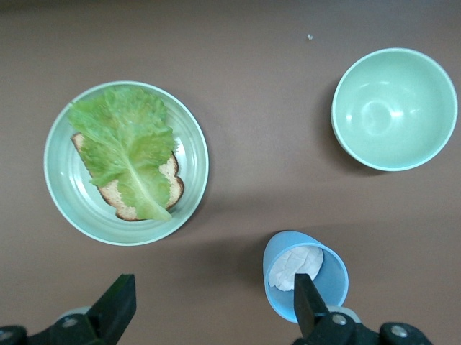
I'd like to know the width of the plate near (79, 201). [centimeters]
Looks like 19.8 centimeters.
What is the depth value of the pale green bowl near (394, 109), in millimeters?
Its depth is about 344 millimeters.
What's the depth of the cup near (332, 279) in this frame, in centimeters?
Roughly 29.1 centimeters from the viewpoint.
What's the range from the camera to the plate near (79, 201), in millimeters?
It's about 347 millimeters away.
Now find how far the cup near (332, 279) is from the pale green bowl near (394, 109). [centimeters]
It comes to 22.1 centimeters.
